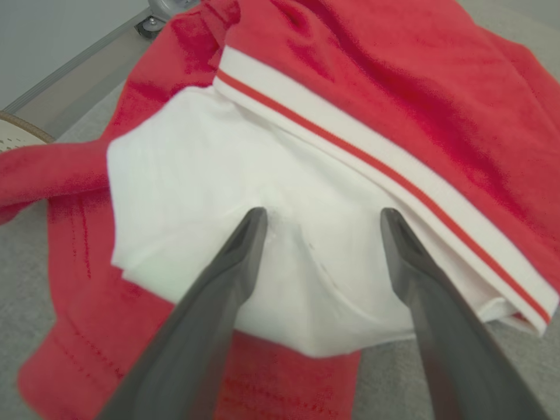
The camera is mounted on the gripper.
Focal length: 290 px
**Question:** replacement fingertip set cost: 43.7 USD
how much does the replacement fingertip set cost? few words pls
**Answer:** 43.7 USD

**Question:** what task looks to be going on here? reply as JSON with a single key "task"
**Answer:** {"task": "handling or picking up cloth"}

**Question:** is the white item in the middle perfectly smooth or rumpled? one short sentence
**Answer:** It is rumpled, with visible creases.

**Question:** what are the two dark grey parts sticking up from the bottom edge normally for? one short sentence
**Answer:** They are used to grip and hold objects.

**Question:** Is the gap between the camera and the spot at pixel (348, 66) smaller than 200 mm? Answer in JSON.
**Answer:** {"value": true}

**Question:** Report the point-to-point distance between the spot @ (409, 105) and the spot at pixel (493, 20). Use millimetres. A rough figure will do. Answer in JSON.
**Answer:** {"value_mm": 182}

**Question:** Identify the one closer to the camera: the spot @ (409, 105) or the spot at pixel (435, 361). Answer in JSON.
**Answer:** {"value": "spot at pixel (435, 361)"}

